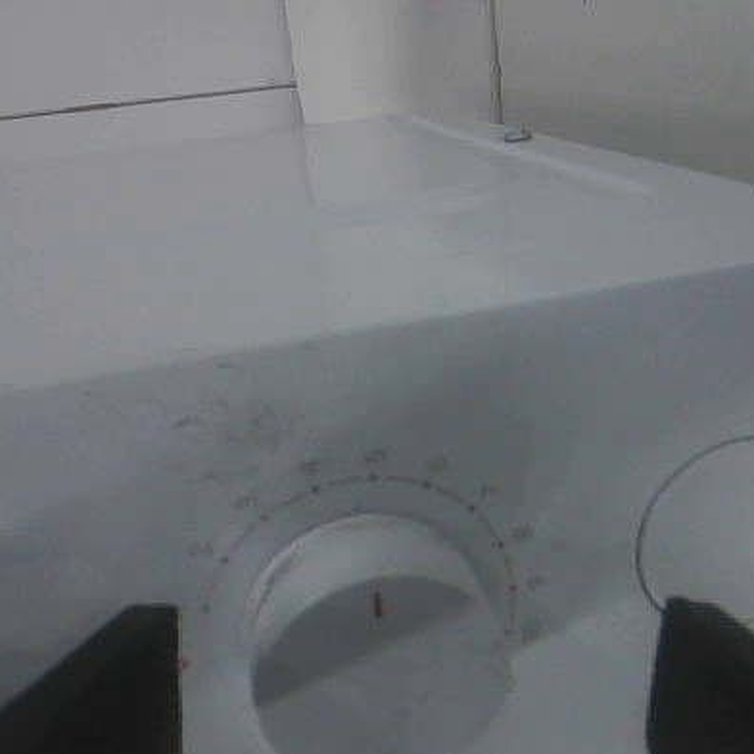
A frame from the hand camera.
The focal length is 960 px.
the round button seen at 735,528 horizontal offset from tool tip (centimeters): right: 5.4
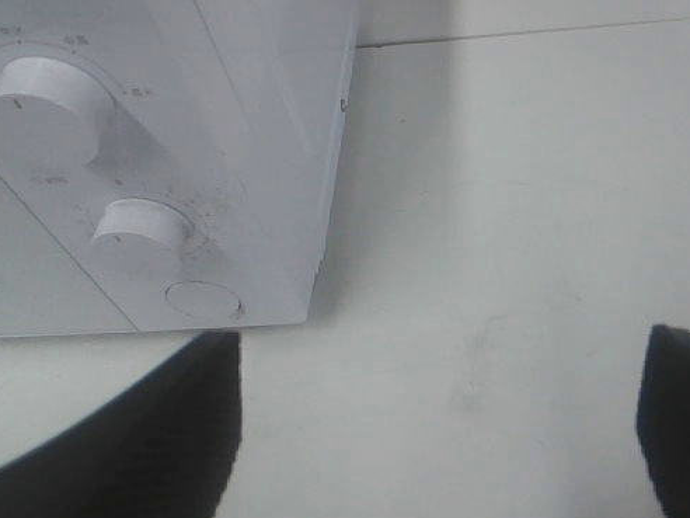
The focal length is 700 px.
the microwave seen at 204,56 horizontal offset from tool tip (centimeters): left: 8.2
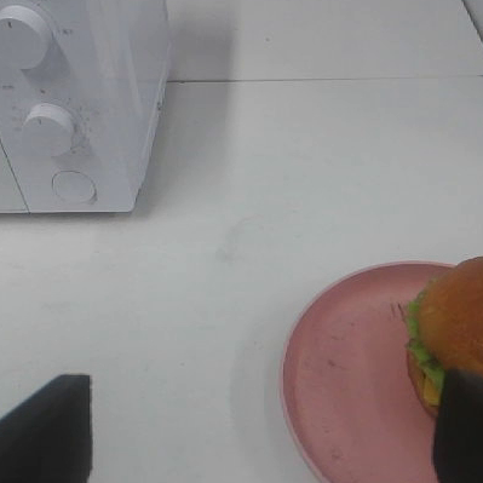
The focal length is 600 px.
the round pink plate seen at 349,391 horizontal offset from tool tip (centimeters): right: 6.4
